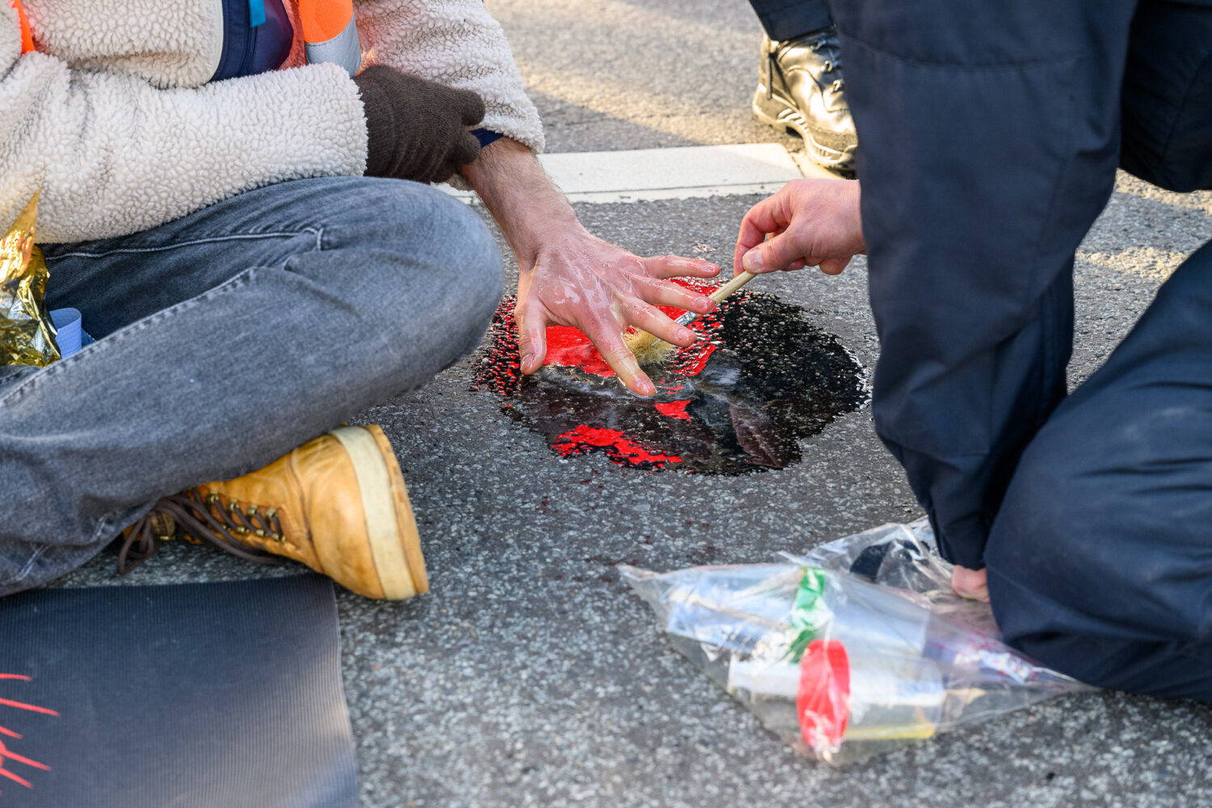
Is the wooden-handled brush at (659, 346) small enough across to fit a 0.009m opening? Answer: No
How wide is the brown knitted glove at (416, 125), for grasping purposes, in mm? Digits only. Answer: 101
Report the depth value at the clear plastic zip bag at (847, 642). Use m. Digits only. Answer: 0.956
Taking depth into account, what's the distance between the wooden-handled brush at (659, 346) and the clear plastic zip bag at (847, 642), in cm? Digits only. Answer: 37.7
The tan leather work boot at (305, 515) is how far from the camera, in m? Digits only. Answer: 1.006
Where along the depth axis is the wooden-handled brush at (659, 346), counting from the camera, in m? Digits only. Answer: 1.270
